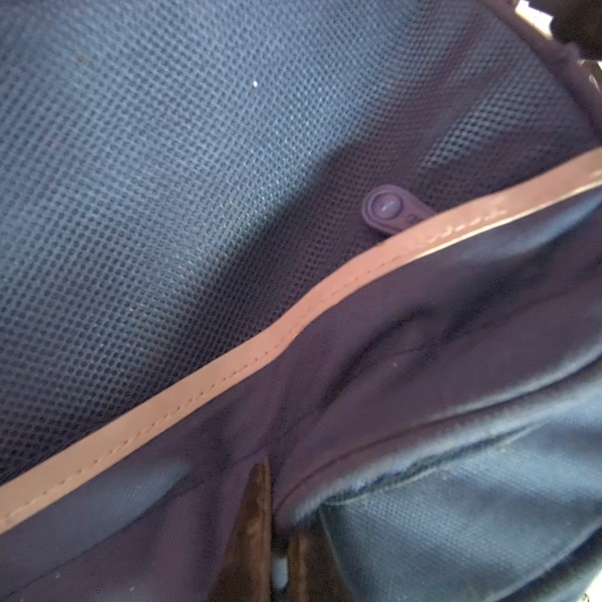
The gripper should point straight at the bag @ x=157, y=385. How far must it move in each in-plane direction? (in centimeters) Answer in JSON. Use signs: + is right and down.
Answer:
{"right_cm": -3, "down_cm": -2}
